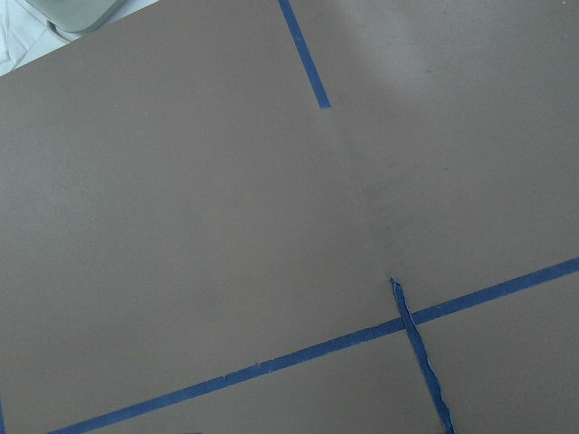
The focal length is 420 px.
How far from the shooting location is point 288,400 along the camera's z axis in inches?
14.21

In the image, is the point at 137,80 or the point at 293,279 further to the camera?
the point at 137,80

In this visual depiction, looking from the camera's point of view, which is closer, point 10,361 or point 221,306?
point 221,306

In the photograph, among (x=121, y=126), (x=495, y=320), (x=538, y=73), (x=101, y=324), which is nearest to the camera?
(x=495, y=320)

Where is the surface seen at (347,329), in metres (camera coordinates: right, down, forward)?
(0.050, 0.095, 0.361)

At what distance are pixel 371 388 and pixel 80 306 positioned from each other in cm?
29.0

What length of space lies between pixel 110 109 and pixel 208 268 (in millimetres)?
209

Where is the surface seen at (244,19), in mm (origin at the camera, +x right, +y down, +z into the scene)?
(-47, -209, 439)

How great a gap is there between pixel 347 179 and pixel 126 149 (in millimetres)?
234

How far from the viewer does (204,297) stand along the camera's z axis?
1.292ft

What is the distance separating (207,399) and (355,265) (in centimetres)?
17.8

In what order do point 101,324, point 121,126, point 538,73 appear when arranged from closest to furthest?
point 538,73
point 101,324
point 121,126

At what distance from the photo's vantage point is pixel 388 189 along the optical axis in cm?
37.6

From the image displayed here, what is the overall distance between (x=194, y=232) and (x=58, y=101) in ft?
0.753

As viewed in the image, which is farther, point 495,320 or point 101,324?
point 101,324

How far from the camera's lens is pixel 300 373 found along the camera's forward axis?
0.363 metres

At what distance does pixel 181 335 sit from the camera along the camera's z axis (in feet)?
1.285

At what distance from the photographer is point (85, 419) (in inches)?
15.61

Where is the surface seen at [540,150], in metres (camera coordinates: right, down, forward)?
(0.212, -0.058, 0.355)

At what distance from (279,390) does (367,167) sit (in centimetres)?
21.2

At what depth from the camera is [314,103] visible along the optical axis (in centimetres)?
40.6

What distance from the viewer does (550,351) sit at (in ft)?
1.070

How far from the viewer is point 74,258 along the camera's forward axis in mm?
430
